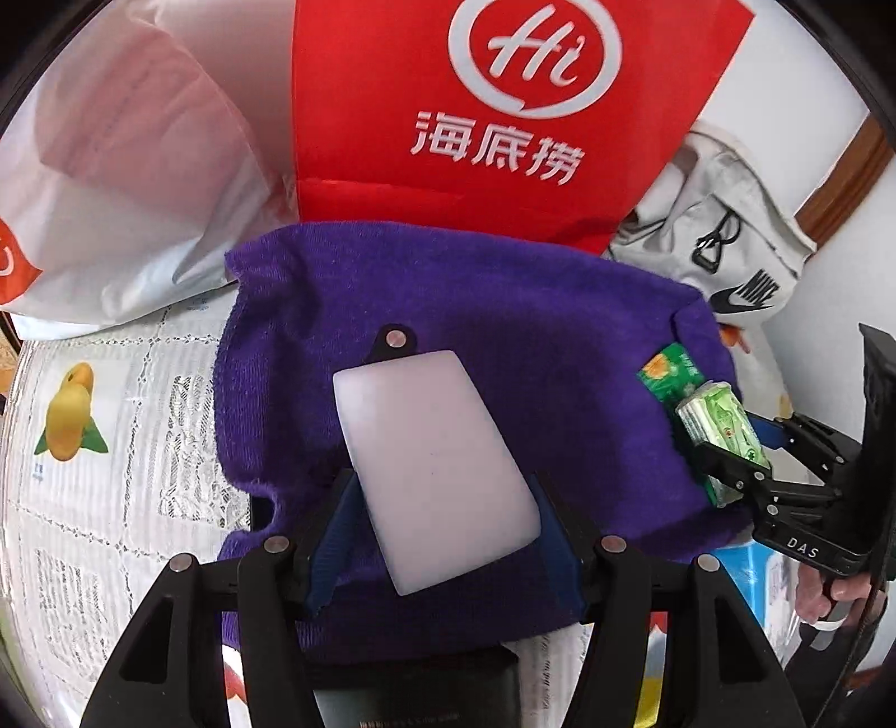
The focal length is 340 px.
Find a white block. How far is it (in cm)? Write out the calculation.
Position in the image: (446, 491)
Opposite edges: (362, 487), (502, 437)
Size in pixels = sqrt((502 - 362)^2 + (487 - 437)^2) = 149 px
Actual size ≈ 5.2 cm
Depth = focal length * actual size / size in pixels = 340 * 5.2 / 149 = 11.9 cm
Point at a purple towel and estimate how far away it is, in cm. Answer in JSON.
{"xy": [552, 330], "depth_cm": 21.5}
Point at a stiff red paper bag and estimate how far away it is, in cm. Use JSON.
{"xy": [530, 120], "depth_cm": 13.3}
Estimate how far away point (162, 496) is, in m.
0.123
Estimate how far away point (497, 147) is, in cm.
15.0
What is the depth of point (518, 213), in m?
0.193
